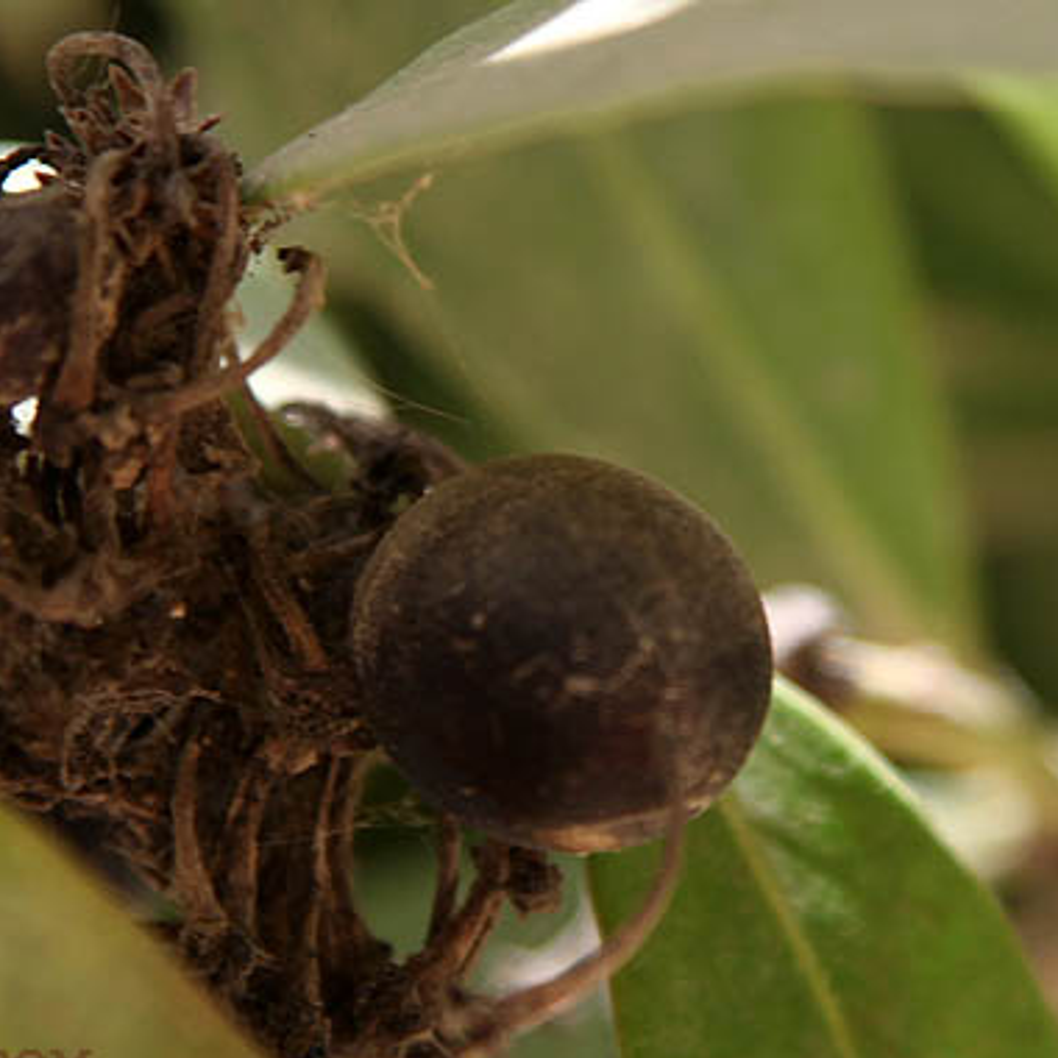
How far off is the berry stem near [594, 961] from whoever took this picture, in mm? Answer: 87 millimeters.
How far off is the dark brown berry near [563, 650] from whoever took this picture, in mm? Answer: 80 millimeters.
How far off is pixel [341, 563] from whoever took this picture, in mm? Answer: 89 millimeters.
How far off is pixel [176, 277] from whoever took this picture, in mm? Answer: 82 millimeters.
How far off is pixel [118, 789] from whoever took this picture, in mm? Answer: 87 millimeters.
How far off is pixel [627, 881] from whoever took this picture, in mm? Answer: 92 millimeters.
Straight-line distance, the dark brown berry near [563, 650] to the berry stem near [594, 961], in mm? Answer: 12 millimeters.
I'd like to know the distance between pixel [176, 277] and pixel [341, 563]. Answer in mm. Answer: 12 millimeters.
